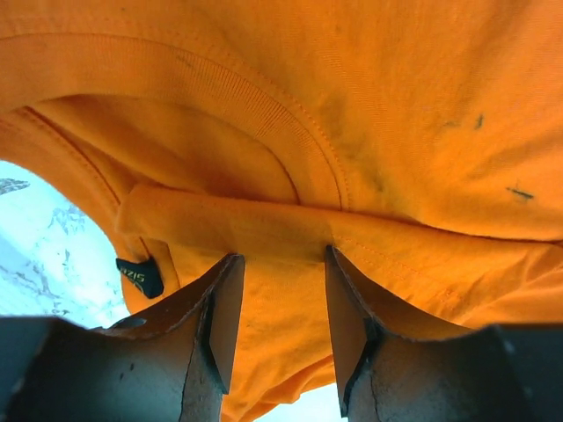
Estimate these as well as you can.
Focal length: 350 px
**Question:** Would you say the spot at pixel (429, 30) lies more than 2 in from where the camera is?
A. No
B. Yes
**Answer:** B

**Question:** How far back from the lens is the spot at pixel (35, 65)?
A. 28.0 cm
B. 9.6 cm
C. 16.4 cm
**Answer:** B

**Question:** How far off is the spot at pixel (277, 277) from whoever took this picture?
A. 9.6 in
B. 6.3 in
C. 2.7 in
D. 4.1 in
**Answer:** B

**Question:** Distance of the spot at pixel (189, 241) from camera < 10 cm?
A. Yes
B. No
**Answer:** B

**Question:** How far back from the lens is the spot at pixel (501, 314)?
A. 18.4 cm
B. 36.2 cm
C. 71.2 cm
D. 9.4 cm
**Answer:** A

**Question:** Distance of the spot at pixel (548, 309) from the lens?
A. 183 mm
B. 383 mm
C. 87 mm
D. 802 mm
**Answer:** A

